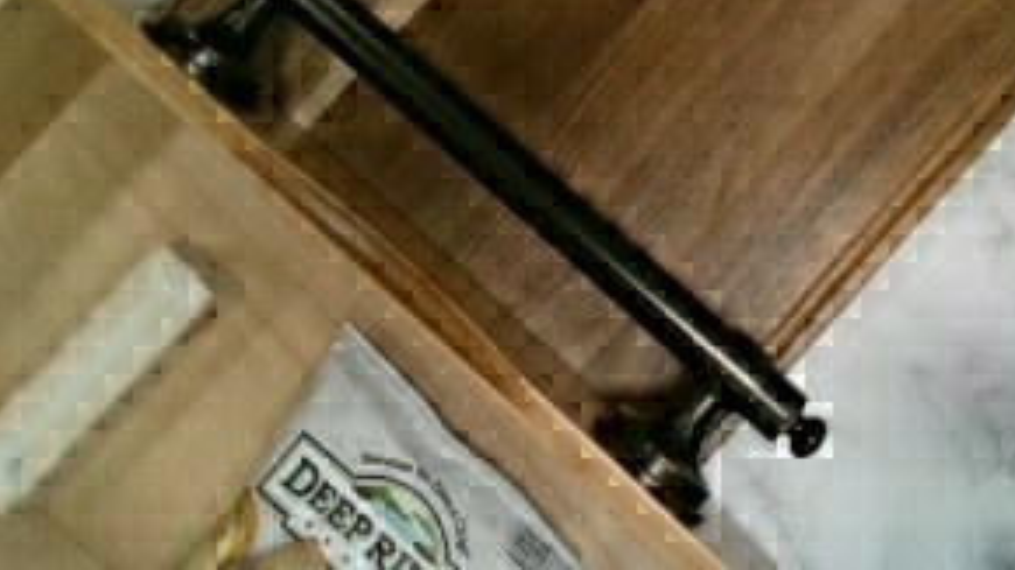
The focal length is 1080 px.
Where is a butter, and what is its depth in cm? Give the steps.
Location: (85, 372)
Endpoints: (58, 353), (110, 405)
Size in the image = √((110 − 58)² + (405 − 353)²) = 74 px
Physical size ≈ 2.9 cm
Depth = focal length × physical size ÷ size in the image = 1080 × 2.9 ÷ 74 = 42.3 cm
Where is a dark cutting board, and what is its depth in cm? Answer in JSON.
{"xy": [757, 29], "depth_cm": 46.4}
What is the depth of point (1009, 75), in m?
0.451
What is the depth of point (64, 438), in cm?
42.1
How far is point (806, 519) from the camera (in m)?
0.460
